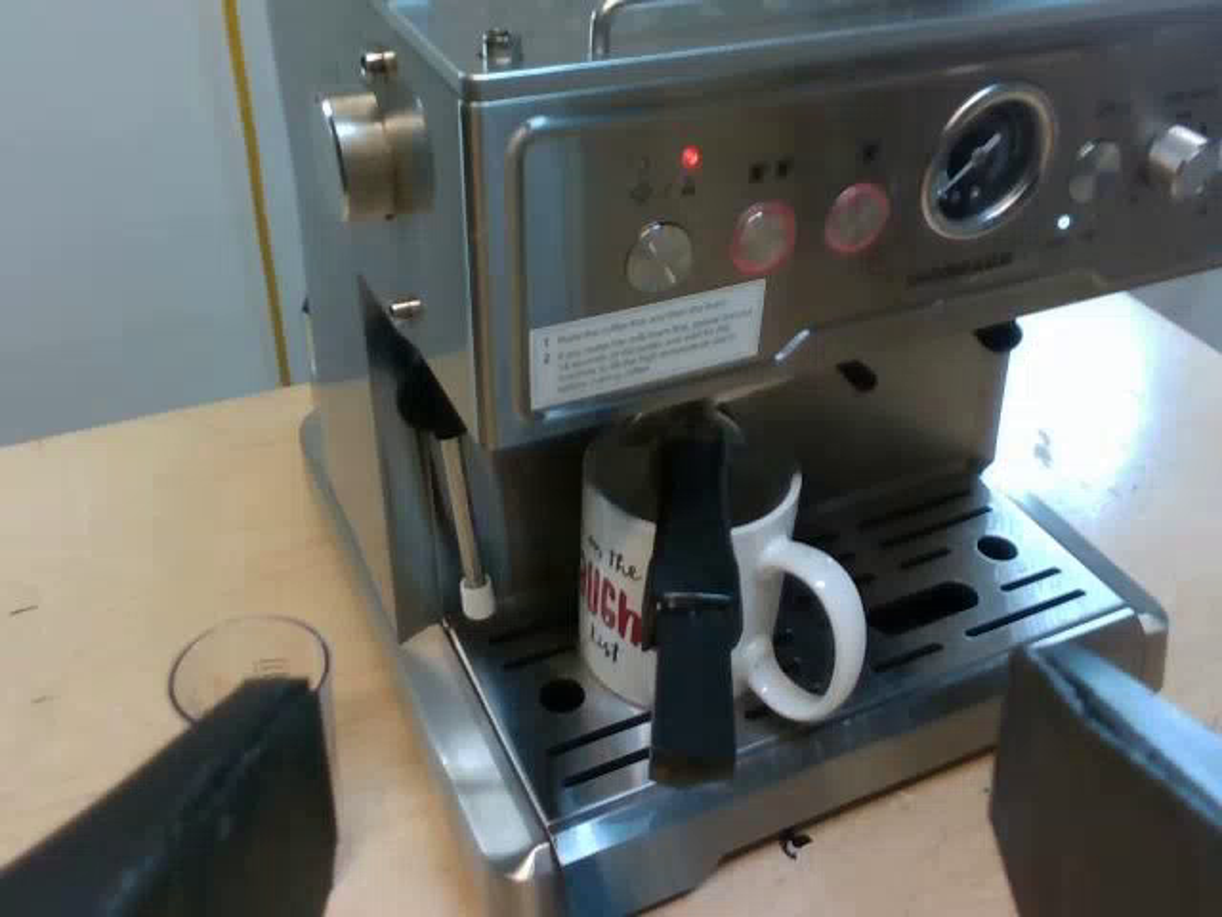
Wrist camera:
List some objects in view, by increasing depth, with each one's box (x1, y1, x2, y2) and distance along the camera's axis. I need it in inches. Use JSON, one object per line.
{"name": "silver espresso machine", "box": [271, 0, 1222, 915], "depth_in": 10.5}
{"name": "black portafilter", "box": [643, 405, 743, 785], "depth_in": 11.9}
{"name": "clear glass cup", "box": [170, 615, 336, 779], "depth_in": 15.9}
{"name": "white mug", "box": [579, 432, 867, 722], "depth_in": 16.2}

